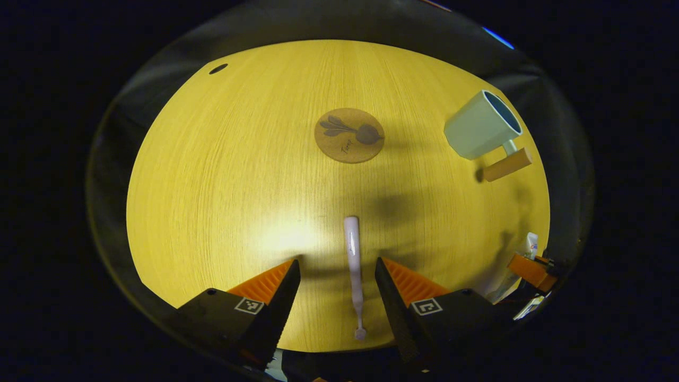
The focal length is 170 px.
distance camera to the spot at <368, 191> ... 17.7 centimetres.
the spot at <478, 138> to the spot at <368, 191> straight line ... 16.3 centimetres.
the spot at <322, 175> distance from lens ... 17.6 centimetres.
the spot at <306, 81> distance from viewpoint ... 20.6 centimetres.
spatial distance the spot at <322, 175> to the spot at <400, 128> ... 12.8 centimetres.
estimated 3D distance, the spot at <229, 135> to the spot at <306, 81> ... 14.8 centimetres.
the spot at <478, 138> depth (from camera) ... 14.7 centimetres.
